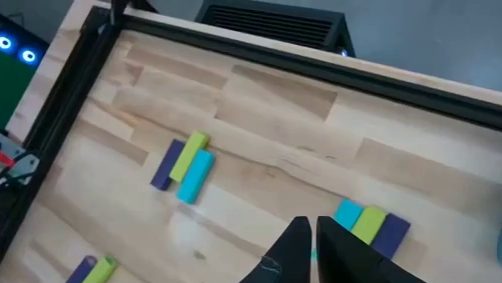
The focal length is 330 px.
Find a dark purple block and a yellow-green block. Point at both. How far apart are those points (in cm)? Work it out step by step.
Dark purple block: pixel (162, 180), depth ≈ 46.7 cm
Yellow-green block: pixel (197, 140), depth ≈ 46.2 cm
Difference in the image plane ≈ 7.7 cm
Depth difference = 46.7 - 46.2 = 0.5 cm
Straight-line distance = sqrt(difference in the image plane^2 + depth difference^2) = sqrt(7.7^2 + 0.5^2) = 7.7 cm
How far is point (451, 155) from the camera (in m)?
0.351
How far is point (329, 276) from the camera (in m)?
0.087
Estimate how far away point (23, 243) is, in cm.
56.5
